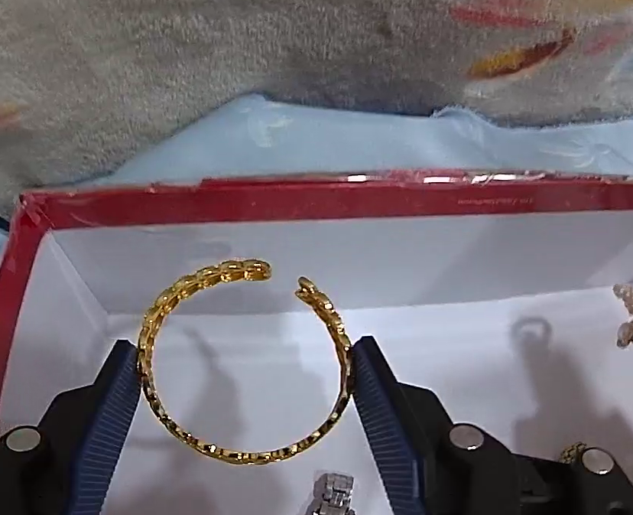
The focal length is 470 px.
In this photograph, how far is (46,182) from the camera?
229 mm

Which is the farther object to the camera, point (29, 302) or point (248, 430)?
point (248, 430)

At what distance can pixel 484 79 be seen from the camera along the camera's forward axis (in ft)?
0.69

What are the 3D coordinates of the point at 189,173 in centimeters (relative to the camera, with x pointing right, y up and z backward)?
(-5.5, 3.7, -19.9)

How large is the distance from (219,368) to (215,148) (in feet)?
0.32

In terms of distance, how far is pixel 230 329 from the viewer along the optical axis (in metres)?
0.21

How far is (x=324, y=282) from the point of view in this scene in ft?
0.63

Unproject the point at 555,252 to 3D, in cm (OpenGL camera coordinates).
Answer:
(10.6, 0.0, -19.0)

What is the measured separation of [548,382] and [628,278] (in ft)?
0.27

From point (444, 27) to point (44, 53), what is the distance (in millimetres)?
170

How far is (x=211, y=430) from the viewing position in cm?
18.5

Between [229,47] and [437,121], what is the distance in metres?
0.10

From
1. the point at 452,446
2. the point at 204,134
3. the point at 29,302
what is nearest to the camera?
the point at 452,446

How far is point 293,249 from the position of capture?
16.8 cm

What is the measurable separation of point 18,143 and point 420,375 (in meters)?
0.22

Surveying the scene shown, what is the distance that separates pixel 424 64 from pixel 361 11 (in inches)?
1.71

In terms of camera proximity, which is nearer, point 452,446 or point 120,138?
point 452,446

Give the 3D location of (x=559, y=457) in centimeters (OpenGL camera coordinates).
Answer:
(11.7, -9.3, -18.5)

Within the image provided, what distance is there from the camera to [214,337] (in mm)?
206

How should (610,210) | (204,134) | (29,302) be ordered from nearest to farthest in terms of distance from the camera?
(29,302), (610,210), (204,134)

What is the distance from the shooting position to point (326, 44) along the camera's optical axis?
188 mm

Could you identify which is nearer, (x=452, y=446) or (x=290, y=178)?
(x=452, y=446)

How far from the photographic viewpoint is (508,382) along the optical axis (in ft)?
0.67
